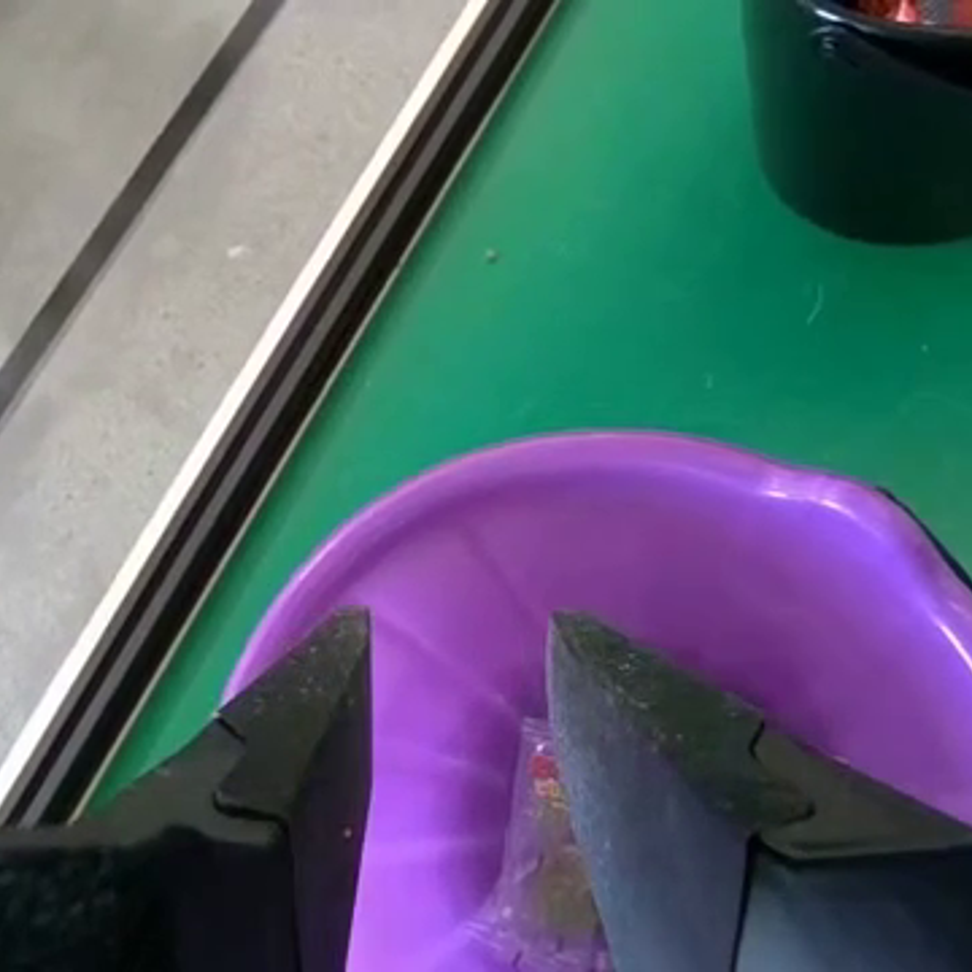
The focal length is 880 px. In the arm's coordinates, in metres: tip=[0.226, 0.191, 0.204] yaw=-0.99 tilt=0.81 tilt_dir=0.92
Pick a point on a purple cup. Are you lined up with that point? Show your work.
Purple cup: at (738, 554)
Going straight down, the gripper lands at: (622, 780)
Gap right in the image ≈ 0.040 m
Gap up in the image ≈ 0.039 m
Image right, in the arm's axes = (cos(yaw), sin(yaw)) = (cos(-0.99), sin(-0.99)) = (0.549, -0.836)
Image up, in the arm's axes = (-sin(yaw), cos(yaw)) = (0.836, 0.549)
Move = gap right × image right + gap up × image up = 0.040 × (0.549, -0.836) + 0.039 × (0.836, 0.549) = (0.055, -0.012) m
Goal = tip + move = (0.226, 0.191) + (0.055, -0.012) = (0.281, 0.179) m
Length of the move = √(0.055² + (-0.012)²) = 0.056 m
Lined up (within 0.02 m)? 0.056 ≥ 0.02, so no
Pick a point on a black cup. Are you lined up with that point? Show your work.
Black cup: at (924, 122)
Going straight down, the gripper lands at: (622, 780)
Gap right in the image ≈ 0.111 m
Gap up in the image ≈ 0.167 m
Image right, in the arm's axes = (cos(yaw), sin(yaw)) = (cos(-0.99), sin(-0.99)) = (0.549, -0.836)
Image up, in the arm's axes = (-sin(yaw), cos(yaw)) = (0.836, 0.549)
Move = gap right × image right + gap up × image up = 0.111 × (0.549, -0.836) + 0.167 × (0.836, 0.549) = (0.201, -0.001) m
Goal = tip + move = (0.226, 0.191) + (0.201, -0.001) = (0.427, 0.190) m
Length of the move = √(0.201² + (-0.001)²) = 0.201 m
Lined up (within 0.02 m)? 0.201 ≥ 0.02, so no
